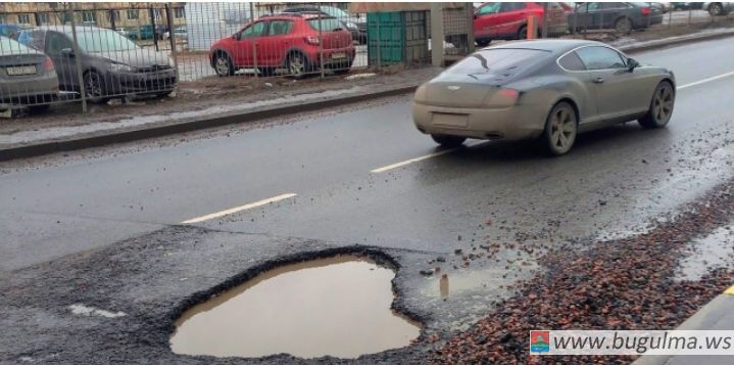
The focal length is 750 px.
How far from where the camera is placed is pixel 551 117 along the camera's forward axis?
364 inches

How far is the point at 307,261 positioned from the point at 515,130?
401 cm

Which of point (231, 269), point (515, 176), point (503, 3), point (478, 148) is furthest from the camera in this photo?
point (503, 3)

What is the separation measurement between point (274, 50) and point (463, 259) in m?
14.3

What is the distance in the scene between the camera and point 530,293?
4930 millimetres

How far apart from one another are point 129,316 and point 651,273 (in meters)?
3.49

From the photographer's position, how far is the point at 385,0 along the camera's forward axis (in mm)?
20688

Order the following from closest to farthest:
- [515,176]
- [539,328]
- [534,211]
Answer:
[539,328]
[534,211]
[515,176]

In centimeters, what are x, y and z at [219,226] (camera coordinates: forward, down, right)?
(692, 40, -135)

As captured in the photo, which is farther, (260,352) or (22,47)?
(22,47)

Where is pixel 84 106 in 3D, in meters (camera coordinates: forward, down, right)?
(14.58, -1.46, -5.47)

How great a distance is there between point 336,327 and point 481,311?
93 centimetres

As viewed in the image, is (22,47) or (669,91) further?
(22,47)

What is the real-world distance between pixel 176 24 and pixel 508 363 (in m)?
15.1

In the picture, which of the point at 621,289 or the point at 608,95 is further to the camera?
the point at 608,95

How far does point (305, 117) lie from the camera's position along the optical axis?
46.6ft

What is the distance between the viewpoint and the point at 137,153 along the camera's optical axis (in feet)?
36.4

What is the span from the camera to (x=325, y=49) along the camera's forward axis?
63.4 feet

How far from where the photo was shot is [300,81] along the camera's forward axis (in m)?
18.9

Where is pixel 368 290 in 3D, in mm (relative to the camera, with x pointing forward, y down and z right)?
(5402, 775, 7)

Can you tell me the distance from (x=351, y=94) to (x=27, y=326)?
39.4ft

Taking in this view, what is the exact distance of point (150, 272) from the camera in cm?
575

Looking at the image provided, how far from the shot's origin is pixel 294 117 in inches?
563
